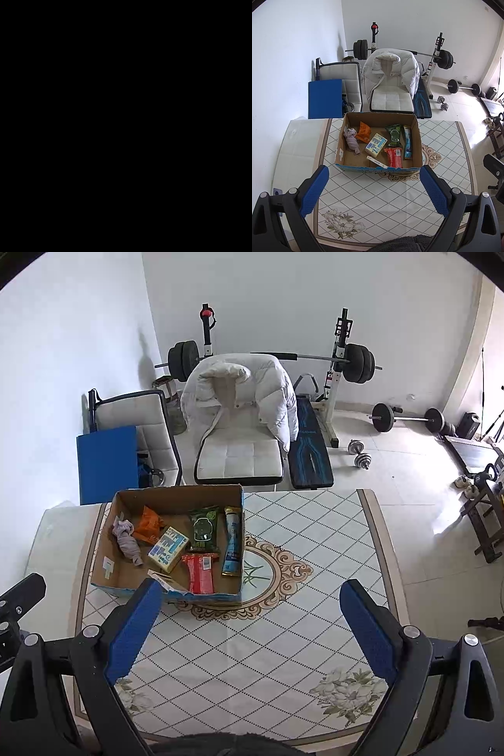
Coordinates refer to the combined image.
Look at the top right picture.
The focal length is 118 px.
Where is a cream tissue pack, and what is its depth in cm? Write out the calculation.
Pixel: (375, 144)
Edges: (369, 153), (382, 136)
Apparent span = sqrt((382 - 369)^2 + (153 - 136)^2) = 21 px
True span ≈ 10.1 cm
Depth = focal length * true span / apparent span = 118 * 10.1 / 21 = 56.8 cm
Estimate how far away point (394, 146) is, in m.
0.541
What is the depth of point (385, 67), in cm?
111.6
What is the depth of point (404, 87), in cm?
125.8
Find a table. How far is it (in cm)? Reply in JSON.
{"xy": [392, 193], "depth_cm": 46.1}
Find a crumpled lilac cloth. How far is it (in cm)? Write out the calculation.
Pixel: (351, 139)
Edges: (348, 128), (353, 151)
Apparent span = sqrt((353 - 348)^2 + (151 - 128)^2) = 24 px
True span ≈ 10.9 cm
Depth = focal length * true span / apparent span = 118 * 10.9 / 24 = 53.6 cm
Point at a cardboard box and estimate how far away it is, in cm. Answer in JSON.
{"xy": [379, 117], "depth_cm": 56.5}
